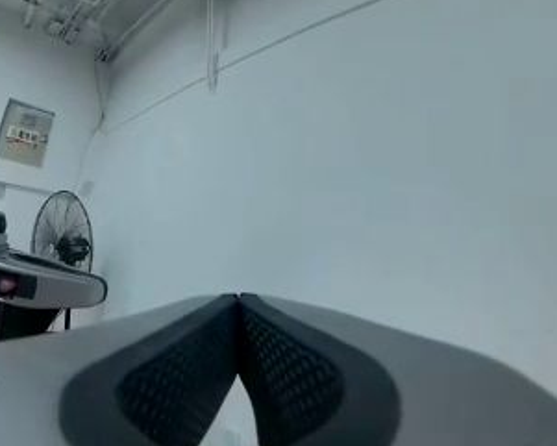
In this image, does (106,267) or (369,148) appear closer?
(369,148)

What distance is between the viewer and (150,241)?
59.56 inches

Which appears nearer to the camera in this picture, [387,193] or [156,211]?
[387,193]

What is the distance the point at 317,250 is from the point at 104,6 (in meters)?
2.636

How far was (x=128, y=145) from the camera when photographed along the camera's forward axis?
6.048ft

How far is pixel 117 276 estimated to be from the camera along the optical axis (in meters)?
1.704

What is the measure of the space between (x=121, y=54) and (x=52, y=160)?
130.7 cm

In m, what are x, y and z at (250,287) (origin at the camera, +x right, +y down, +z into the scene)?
(-0.104, 0.252, 1.093)

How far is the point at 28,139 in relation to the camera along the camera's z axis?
1843 mm

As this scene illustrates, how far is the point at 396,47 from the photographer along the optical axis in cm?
82.2

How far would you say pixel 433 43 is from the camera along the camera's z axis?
2.453ft

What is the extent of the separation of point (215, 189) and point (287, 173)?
0.390m

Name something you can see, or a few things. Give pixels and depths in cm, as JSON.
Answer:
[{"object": "fan", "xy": [60, 230], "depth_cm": 163.8}]

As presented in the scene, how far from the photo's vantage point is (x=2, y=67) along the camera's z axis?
151.8 cm

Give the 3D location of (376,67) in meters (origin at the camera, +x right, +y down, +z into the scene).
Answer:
(0.362, -0.532, 0.868)

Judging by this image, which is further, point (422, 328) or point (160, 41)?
point (160, 41)

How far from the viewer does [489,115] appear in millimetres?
666

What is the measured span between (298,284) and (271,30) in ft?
3.845
